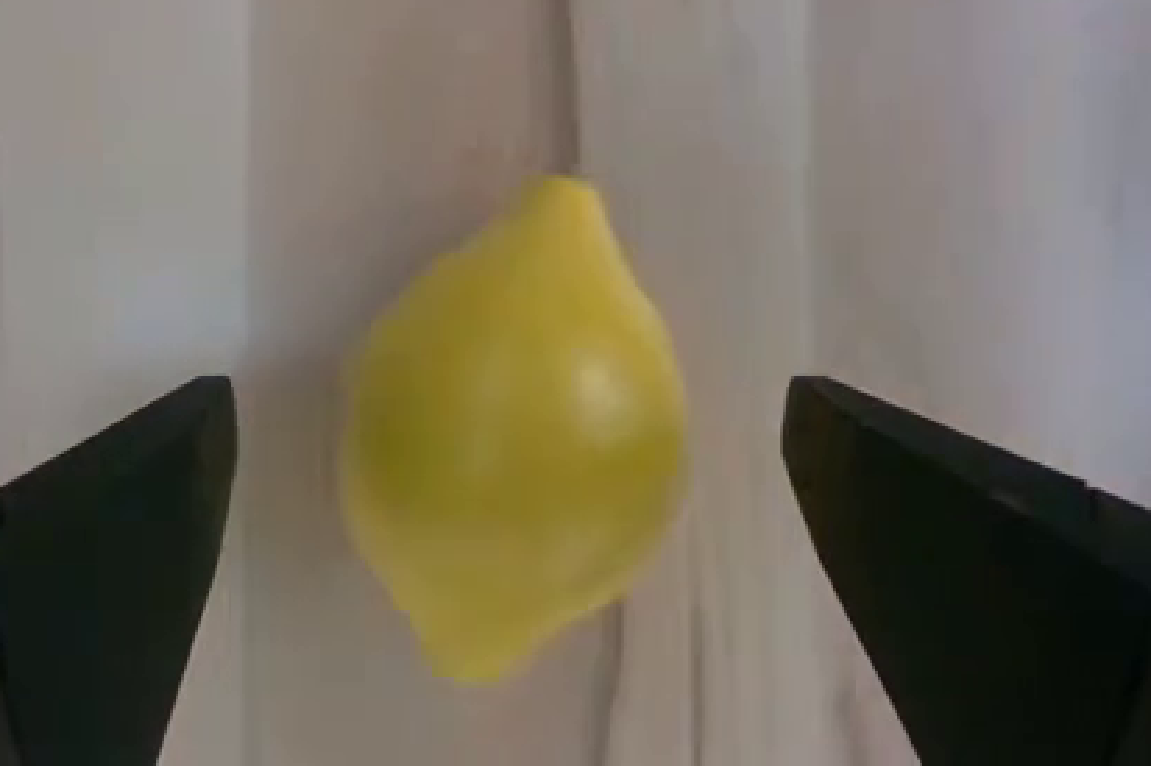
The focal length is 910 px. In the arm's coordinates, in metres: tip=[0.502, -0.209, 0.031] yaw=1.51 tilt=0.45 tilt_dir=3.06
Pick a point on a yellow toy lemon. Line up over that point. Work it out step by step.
Yellow toy lemon: pixel (514, 427)
Going straight down, the gripper lands at: (534, 418)
Offset right in the picture ≈ -0.003 m
Offset up in the picture ≈ 0.000 m
Picture right, in the arm's axes = (cos(yaw), sin(yaw)) = (cos(1.51), sin(1.51)) = (0.061, 0.998)
Picture up, in the arm's axes = (-sin(yaw), cos(yaw)) = (-0.998, 0.061)
Move = offset right · picture right + offset up · picture up = -0.003 · (0.061, 0.998) + 0.000 · (-0.998, 0.061) = (0.000, -0.003) m
New position = tip + move = (0.502, -0.209) + (0.000, -0.003) = (0.502, -0.212) m
Length of the move = √(0.000² + (-0.003)²) = 0.003 m
Lined up to begin with (within 0.02 m)? 0.003 < 0.02, so yes
